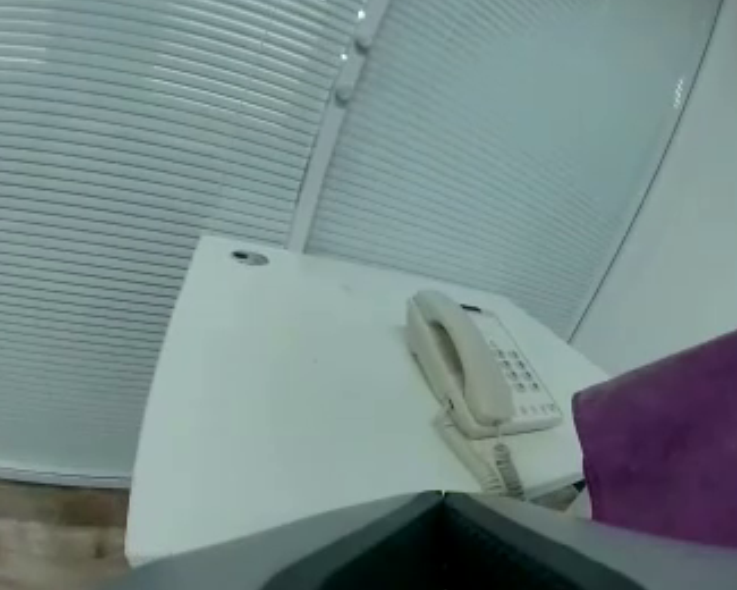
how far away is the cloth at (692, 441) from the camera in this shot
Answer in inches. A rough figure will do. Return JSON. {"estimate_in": 4}
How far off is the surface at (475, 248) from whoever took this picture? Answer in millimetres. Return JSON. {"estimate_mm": 897}
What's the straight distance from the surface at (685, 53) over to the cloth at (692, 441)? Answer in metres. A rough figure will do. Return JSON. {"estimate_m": 1.44}
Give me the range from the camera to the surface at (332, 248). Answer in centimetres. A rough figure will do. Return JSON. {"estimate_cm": 79}
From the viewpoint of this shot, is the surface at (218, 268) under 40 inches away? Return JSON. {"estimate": true}
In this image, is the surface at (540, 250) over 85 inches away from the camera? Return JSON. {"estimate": false}
